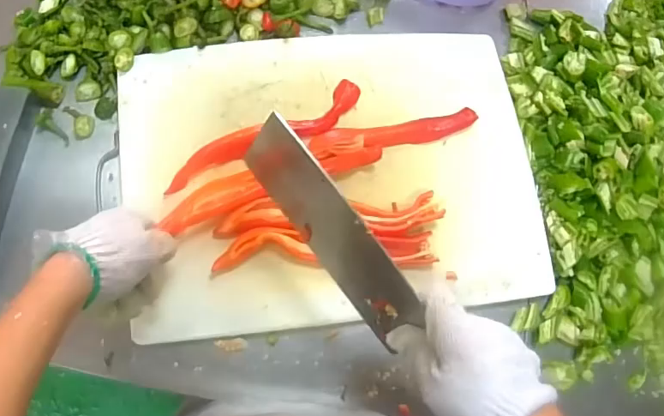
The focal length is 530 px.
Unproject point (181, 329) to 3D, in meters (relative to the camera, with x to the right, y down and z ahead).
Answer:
(-0.139, 0.112, 0.466)

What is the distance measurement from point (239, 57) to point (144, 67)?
0.104 metres

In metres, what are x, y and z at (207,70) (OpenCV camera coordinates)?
(-0.129, -0.150, 0.541)

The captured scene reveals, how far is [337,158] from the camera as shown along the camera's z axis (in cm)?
51.3

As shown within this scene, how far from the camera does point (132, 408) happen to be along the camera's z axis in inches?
48.54

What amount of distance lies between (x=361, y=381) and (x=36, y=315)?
31.4cm

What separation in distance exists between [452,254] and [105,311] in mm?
336

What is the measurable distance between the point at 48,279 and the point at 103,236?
59 millimetres

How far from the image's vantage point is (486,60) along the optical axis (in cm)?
59.5

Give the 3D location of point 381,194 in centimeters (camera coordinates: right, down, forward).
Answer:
(5.0, -1.4, 53.0)

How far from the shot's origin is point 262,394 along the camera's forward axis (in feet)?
1.540

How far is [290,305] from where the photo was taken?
486 millimetres

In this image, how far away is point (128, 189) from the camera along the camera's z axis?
494 millimetres

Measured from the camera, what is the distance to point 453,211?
54.0cm

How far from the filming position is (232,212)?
1.582 ft

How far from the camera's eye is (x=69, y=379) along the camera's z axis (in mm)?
1266
